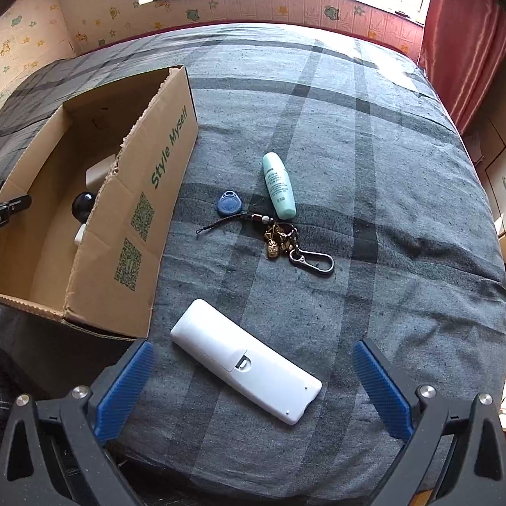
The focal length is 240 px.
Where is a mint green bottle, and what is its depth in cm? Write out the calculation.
Pixel: (278, 185)
Opposite edges: (267, 189), (290, 182)
Size in the image = √((290 - 267)² + (189 - 182)²) = 24 px
Physical size ≈ 2.5 cm
Depth = focal length · physical size / size in the image = 240 · 2.5 / 24 = 25.0 cm
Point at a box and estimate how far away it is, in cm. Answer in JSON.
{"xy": [142, 203], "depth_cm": 17.7}
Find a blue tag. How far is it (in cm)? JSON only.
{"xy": [229, 205], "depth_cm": 24.7}
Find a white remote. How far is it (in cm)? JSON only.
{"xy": [246, 366], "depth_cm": 18.2}
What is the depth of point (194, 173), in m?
0.27
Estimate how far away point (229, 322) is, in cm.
20.1
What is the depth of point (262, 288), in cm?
21.8
